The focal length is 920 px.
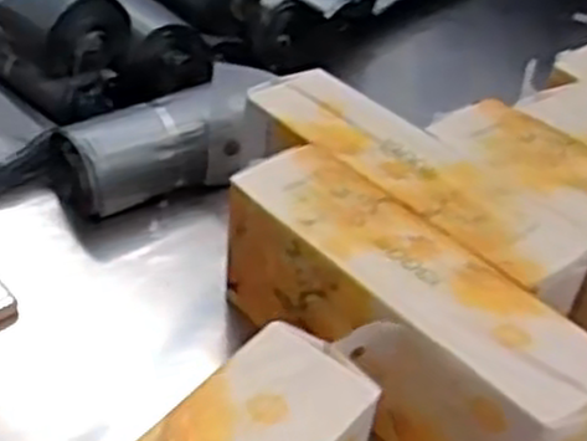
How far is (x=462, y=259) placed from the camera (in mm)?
686

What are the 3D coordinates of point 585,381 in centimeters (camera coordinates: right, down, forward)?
(17.9, 10.1, 60.9)

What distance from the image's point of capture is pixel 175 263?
0.850 m

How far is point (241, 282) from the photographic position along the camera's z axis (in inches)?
30.83

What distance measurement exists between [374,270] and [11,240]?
0.363 meters

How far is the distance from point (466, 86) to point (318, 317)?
64.7 centimetres

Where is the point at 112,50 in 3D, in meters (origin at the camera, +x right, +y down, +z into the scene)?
(-0.190, -0.179, 0.950)

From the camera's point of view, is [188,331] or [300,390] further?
[188,331]

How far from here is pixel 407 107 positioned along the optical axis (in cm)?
125.6

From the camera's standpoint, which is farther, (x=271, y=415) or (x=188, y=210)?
(x=188, y=210)

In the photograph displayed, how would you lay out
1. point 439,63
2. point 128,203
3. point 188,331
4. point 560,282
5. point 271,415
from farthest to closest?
point 439,63, point 128,203, point 188,331, point 560,282, point 271,415

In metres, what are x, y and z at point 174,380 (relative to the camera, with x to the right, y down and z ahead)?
(-0.096, 0.129, 0.731)

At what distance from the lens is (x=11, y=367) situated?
72.2cm

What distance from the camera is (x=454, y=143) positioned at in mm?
802

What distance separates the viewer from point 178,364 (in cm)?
74.9

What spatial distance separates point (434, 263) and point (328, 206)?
0.092 metres

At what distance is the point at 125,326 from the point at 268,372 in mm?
248

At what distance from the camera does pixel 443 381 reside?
2.026ft

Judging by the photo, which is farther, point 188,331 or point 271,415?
point 188,331

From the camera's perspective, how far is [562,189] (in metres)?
0.759

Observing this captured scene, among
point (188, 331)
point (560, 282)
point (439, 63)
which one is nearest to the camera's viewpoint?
point (560, 282)

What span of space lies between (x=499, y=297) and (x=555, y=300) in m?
0.061

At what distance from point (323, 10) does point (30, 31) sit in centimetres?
34.2
